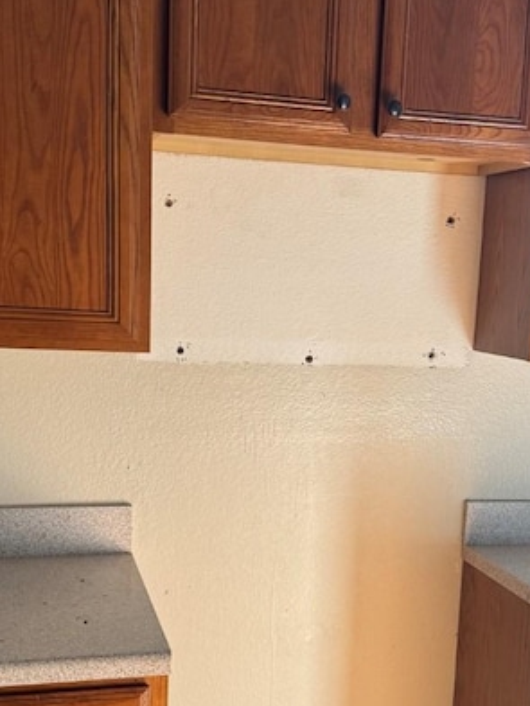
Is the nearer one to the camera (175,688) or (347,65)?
(347,65)

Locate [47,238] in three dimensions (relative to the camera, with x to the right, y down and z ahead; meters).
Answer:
(-0.35, -0.18, 1.83)

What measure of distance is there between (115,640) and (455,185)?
1203mm

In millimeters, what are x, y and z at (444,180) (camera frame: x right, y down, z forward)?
(377, -356, 2306)

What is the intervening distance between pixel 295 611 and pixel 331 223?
0.83m

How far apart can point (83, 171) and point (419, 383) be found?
0.89m

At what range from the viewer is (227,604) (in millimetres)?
2285

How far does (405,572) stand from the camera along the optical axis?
7.77 feet

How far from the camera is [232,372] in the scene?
2.24 m

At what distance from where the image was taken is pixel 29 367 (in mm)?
2142

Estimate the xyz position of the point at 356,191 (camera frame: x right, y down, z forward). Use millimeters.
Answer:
(189, -327, 2268)

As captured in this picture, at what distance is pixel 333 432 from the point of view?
231 centimetres

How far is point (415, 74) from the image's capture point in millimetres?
1934

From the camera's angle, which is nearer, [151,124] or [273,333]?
[151,124]

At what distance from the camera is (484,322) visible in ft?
7.54

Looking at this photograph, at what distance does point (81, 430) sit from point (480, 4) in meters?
1.08

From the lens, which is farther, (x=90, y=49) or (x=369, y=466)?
(x=369, y=466)

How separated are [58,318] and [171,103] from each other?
401mm

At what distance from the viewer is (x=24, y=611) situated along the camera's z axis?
179 cm

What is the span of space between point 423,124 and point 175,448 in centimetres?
80

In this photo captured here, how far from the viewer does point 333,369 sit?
2292 mm
